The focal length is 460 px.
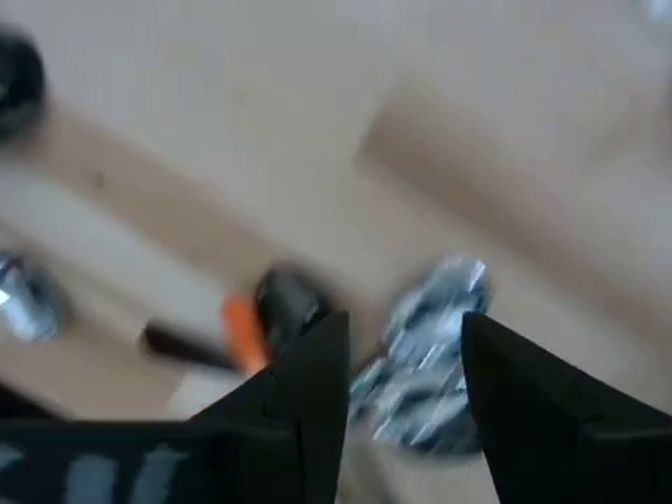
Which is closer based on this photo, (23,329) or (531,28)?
(531,28)

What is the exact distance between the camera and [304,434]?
0.200 feet

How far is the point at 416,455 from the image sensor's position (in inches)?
8.99

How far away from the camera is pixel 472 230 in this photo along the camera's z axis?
0.612 ft

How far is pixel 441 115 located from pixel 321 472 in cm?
13.9

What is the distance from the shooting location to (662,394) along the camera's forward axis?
0.198 m

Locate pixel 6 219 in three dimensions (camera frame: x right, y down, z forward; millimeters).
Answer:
(-164, -16, 233)

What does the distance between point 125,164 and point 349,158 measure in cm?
10.2

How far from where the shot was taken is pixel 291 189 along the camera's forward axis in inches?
7.72

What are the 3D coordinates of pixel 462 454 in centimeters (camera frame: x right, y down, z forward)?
(6.5, 10.3, 22.5)

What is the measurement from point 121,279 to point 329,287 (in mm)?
108

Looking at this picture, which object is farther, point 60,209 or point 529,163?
point 60,209

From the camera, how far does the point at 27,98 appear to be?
19.8 centimetres

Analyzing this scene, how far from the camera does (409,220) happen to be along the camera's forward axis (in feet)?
0.625

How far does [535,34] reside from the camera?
0.153 meters

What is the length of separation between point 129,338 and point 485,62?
22.0 cm

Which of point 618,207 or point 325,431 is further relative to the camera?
point 618,207
